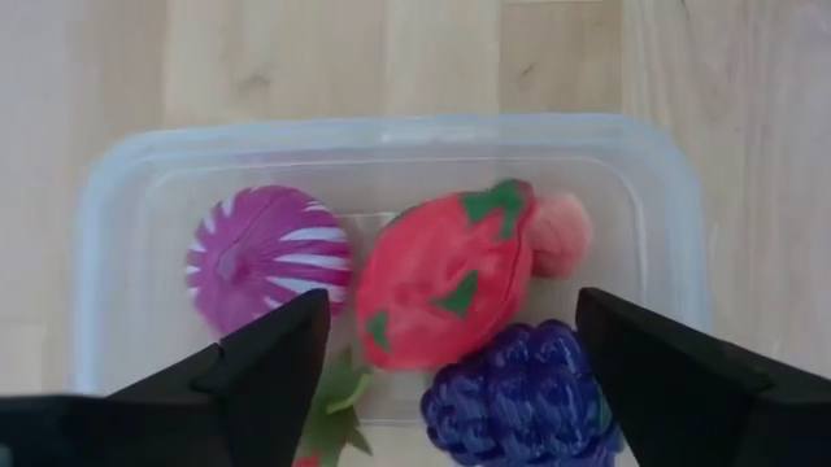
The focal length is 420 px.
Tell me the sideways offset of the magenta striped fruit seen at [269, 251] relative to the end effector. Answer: 55 millimeters to the left to line up with the magenta striped fruit seen at [269, 251].
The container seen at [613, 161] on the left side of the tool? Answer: Nope.
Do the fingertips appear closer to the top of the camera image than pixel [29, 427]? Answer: Yep.
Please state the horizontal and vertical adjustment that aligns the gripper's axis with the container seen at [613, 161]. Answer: The in-plane displacement from the gripper axis to the container seen at [613, 161] amounts to 46 millimeters to the right and 35 millimeters up.
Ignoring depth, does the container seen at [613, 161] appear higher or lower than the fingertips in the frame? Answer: In the frame, the container seen at [613, 161] appears higher than the fingertips.
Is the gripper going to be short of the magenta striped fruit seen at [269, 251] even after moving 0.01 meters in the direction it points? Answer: Yep.
